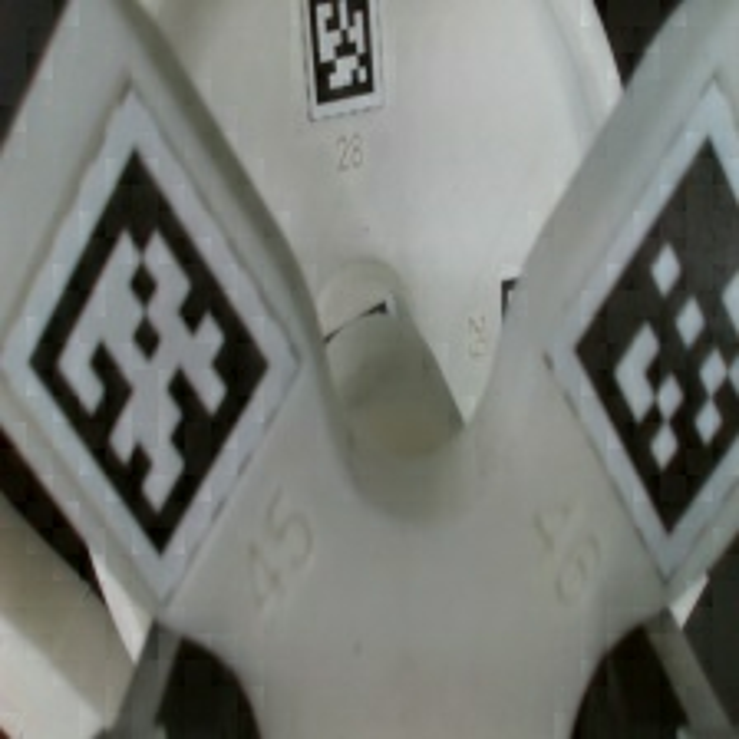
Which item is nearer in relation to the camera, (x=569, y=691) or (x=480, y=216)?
(x=569, y=691)

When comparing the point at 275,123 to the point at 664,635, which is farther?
the point at 275,123

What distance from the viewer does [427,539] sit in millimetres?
61

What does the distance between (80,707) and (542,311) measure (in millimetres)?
179

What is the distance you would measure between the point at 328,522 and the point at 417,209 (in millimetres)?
134

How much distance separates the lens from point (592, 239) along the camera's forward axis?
0.06 m

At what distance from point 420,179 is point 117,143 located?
0.470 ft

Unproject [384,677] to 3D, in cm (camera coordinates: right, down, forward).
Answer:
(0.1, 2.2, 6.5)

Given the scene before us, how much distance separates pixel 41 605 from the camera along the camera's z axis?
6.88 inches

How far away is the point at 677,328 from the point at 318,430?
0.04 m

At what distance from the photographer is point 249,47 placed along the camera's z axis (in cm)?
17.5

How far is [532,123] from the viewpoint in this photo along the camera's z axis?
0.602 feet

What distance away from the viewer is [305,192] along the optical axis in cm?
18.3

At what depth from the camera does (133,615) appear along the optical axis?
0.18 m

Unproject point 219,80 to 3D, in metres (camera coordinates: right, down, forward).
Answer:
(-0.052, -0.053, 0.175)

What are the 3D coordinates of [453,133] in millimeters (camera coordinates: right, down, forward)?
(28, -45, 183)

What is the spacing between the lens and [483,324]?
0.19 meters

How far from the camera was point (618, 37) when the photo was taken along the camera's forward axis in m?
0.19

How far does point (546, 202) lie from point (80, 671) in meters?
0.18

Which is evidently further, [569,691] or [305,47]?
[305,47]

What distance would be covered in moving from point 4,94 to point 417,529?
0.18 metres
